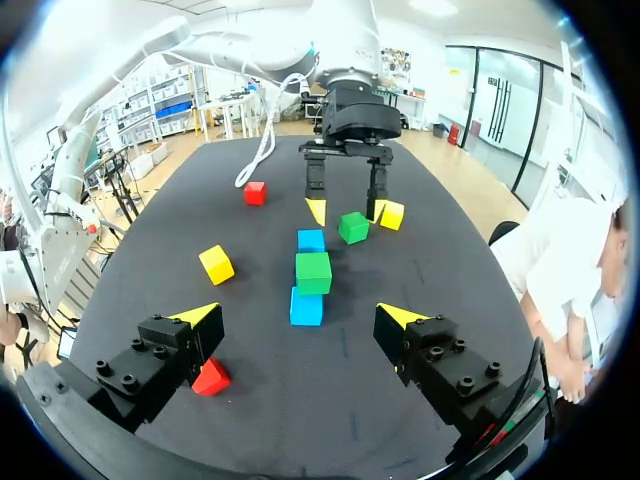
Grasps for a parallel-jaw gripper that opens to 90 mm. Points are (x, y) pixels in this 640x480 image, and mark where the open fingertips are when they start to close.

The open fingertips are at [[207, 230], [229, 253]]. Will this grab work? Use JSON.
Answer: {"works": false, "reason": "finger_hits_object"}

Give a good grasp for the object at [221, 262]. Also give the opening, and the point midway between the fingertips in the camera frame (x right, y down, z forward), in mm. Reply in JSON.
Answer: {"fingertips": [[201, 279], [235, 259]], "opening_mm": 52, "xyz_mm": [-108, 45, 243]}

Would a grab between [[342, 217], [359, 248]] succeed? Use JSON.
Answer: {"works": true}

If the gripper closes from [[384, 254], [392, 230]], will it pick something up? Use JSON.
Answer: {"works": false, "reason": "misses"}

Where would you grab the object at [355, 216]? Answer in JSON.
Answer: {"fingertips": [[340, 238], [369, 229]]}

